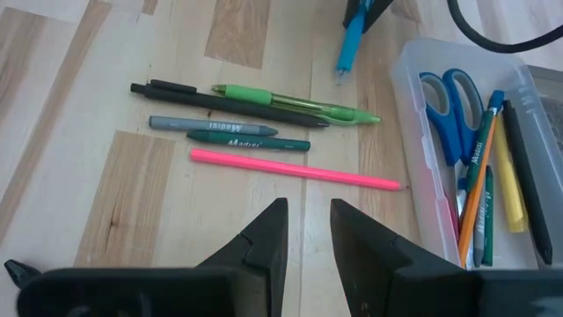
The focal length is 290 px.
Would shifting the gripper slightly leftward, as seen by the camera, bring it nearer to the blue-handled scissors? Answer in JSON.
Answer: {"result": "no"}
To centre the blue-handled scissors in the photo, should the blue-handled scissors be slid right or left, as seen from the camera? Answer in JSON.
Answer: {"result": "left"}
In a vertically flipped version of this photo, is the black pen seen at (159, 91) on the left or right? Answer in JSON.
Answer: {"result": "left"}
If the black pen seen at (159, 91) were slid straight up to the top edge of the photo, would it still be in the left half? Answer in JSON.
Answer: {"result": "yes"}
